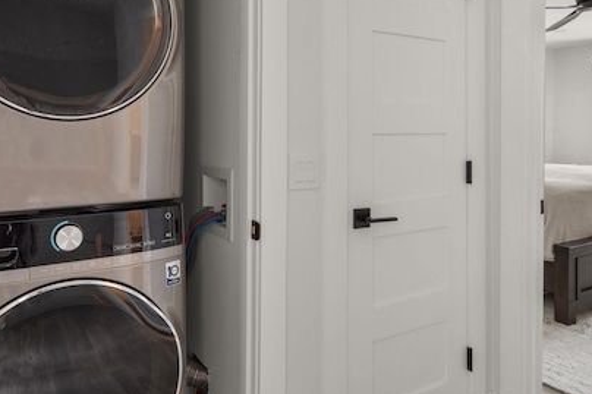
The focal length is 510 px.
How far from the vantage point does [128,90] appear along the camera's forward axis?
1.26 metres

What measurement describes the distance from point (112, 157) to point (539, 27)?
5.64ft

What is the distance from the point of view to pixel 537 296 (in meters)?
2.10

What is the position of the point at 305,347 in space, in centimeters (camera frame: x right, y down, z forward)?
(3, 48, 162)

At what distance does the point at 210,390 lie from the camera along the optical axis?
6.14 ft

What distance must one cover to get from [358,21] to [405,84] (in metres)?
0.30

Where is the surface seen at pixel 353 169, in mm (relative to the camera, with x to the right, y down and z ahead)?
(197, -97, 1758)

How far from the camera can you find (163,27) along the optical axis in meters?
1.30

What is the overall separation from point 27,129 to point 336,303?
1073 mm

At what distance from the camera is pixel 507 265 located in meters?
2.10

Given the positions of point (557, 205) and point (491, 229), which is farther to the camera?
point (557, 205)

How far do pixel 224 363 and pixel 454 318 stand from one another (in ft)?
3.13

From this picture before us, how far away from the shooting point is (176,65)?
1.35m

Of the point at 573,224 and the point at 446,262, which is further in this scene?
the point at 573,224

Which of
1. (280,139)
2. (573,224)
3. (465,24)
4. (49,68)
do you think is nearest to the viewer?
(49,68)

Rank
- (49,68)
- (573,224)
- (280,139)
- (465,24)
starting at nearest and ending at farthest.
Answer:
(49,68) → (280,139) → (465,24) → (573,224)

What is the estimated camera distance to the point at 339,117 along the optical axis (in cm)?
167

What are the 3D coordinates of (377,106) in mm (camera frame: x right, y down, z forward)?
(286, -323, 1804)

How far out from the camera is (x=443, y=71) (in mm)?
1990

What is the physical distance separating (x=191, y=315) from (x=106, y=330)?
2.31 ft

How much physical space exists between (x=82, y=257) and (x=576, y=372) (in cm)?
265

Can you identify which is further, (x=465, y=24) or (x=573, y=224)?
(x=573, y=224)

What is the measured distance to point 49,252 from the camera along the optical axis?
1.18 metres
